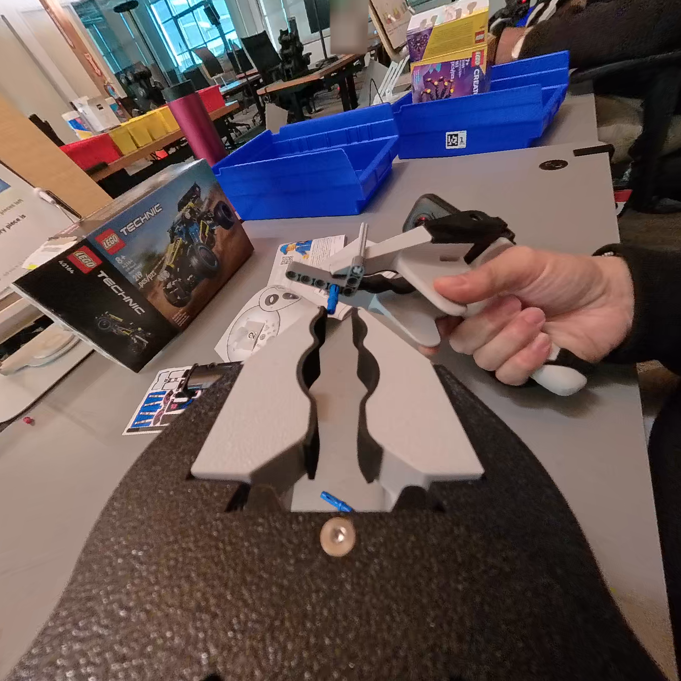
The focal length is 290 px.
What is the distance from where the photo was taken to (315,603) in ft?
0.14

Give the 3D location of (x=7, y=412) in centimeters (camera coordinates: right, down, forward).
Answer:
(-41.2, 8.9, 35.3)

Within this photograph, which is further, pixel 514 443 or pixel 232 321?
pixel 232 321

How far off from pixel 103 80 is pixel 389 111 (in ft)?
23.46

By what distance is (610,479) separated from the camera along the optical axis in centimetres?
16.9

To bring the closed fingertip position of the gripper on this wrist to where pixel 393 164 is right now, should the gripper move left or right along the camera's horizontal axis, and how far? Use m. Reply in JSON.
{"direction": "right", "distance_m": 0.109}

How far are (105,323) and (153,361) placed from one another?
0.07 metres

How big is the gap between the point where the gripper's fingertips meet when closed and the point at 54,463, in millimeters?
343

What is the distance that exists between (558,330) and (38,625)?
15.66 inches

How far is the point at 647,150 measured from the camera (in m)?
0.70

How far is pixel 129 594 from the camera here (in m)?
0.04

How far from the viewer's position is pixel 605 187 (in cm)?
35.3

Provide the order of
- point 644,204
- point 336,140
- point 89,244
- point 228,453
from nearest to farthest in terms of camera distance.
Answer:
point 228,453 → point 89,244 → point 336,140 → point 644,204

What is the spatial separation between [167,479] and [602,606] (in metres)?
0.08

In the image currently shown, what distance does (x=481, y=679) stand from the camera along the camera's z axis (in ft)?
0.12

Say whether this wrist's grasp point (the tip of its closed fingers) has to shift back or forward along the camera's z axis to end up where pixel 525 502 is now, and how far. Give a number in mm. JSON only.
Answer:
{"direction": "back", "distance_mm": 94}

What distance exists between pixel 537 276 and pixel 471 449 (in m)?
0.14

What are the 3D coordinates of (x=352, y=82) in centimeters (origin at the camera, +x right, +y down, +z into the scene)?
(13.9, -301.2, 333.9)

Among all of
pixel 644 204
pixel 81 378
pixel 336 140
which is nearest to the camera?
pixel 81 378

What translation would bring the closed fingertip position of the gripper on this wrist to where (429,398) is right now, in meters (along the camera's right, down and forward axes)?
(0.026, 0.031, -0.069)

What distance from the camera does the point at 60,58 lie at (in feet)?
16.11

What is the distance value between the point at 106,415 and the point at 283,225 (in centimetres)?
39.2

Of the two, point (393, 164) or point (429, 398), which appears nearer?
point (429, 398)

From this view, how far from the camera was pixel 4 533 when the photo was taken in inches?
9.76

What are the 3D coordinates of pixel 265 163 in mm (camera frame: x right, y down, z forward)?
(-120, -281, 454)

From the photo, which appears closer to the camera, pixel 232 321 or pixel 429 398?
pixel 429 398

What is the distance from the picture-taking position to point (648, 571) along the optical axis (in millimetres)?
142
